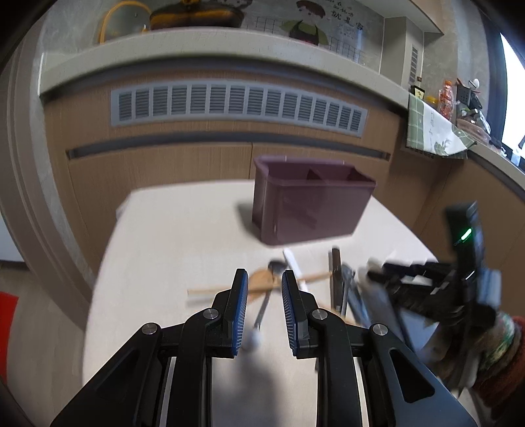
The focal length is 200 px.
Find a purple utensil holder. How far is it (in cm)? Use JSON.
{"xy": [312, 204], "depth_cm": 26.2}
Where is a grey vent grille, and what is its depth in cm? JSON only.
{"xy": [236, 105], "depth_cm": 34.7}
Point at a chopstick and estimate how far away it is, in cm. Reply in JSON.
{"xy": [203, 291], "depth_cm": 21.8}
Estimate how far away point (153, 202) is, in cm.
34.7
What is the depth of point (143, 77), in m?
0.26
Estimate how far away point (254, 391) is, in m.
0.13
